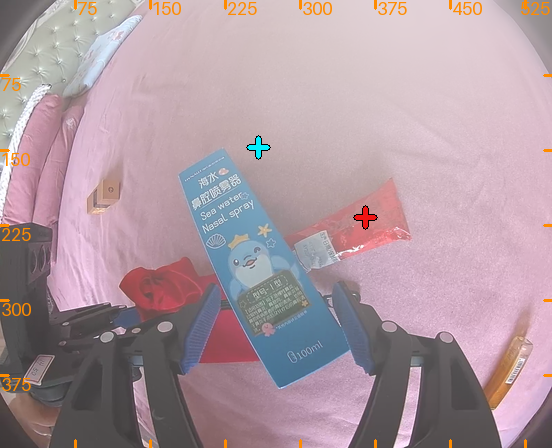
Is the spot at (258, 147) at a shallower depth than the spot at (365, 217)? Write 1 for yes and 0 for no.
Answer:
0
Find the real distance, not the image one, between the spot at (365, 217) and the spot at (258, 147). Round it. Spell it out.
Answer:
Twelve centimetres.
